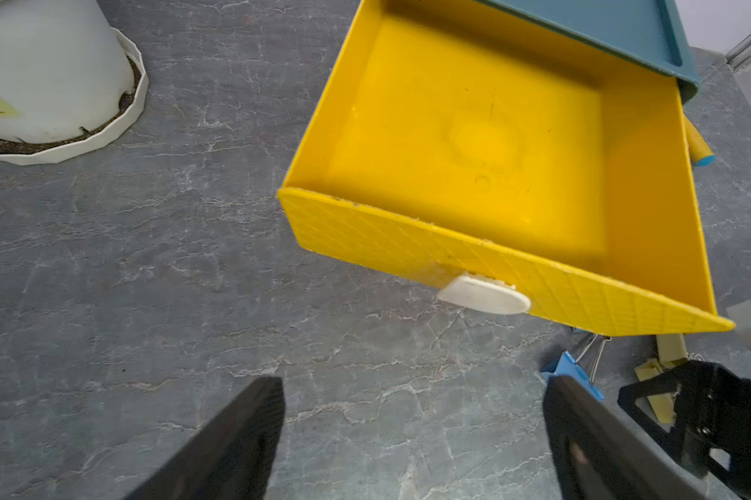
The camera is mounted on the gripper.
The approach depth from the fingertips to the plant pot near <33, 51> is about 8.3 in.
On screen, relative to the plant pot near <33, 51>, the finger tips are lower.
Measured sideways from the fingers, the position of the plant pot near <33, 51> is 11.4 in to the left.
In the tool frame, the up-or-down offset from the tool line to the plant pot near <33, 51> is 3.1 in up.
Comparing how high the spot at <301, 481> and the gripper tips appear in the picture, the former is lower.
